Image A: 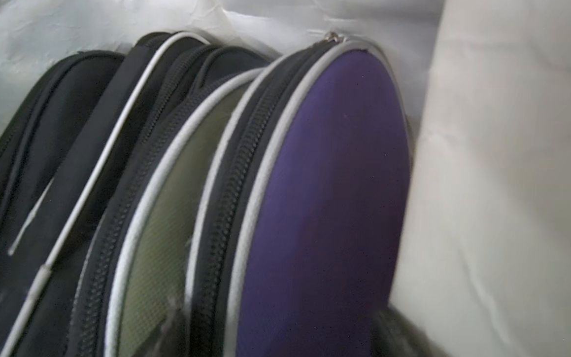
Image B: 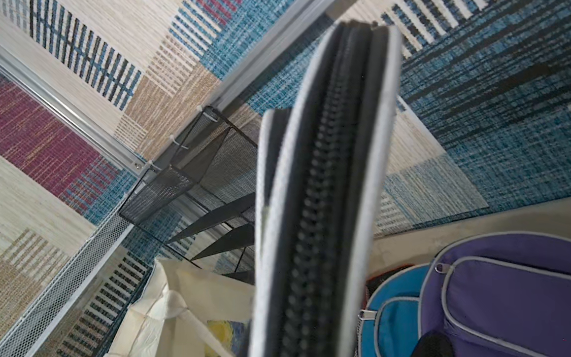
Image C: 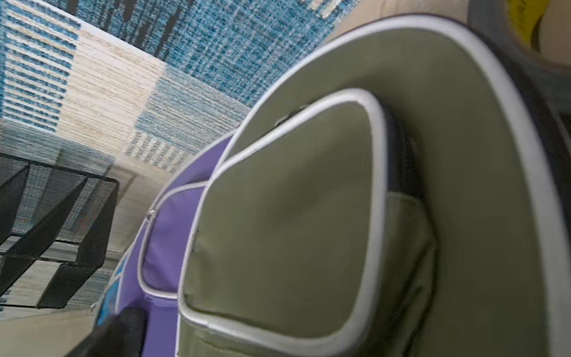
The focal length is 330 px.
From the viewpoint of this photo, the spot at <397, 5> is 221 millimeters away.
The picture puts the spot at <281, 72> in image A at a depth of 105 millimeters.
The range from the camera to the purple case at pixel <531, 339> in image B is 313 millimeters.
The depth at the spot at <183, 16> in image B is 463 millimeters.
